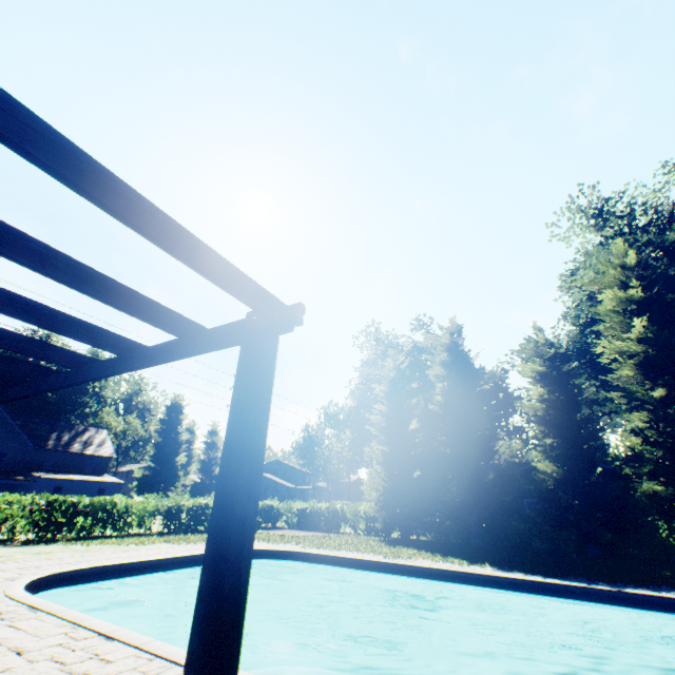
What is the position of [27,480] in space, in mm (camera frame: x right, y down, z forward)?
(-34939, 16130, 38094)

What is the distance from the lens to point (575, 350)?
2828 cm

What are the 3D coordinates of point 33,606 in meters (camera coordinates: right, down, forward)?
(-5.68, 5.03, 6.30)

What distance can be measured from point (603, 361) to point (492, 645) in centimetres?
1606

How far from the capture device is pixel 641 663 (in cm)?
877

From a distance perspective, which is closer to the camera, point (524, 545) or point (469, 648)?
point (469, 648)

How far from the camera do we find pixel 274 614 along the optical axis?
1378 centimetres

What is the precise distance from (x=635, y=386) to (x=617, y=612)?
11898mm

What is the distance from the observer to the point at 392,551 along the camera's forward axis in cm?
1530

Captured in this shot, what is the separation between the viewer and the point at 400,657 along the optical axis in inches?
447

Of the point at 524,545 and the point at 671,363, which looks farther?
the point at 524,545

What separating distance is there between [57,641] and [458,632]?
11161 millimetres

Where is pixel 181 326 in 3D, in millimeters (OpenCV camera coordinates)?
(-1162, -83, 2521)

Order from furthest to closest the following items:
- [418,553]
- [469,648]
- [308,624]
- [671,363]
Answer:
1. [671,363]
2. [418,553]
3. [308,624]
4. [469,648]

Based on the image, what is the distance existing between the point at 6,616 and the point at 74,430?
2214 inches

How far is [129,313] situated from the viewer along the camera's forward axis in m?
2.22

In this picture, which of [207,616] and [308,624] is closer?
[207,616]

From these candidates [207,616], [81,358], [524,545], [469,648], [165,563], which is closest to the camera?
[207,616]

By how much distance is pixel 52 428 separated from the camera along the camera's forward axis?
4766 cm

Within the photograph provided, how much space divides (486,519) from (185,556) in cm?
1559

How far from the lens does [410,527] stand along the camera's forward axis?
2220cm

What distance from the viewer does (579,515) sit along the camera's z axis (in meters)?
16.5

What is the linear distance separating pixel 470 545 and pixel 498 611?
840 cm
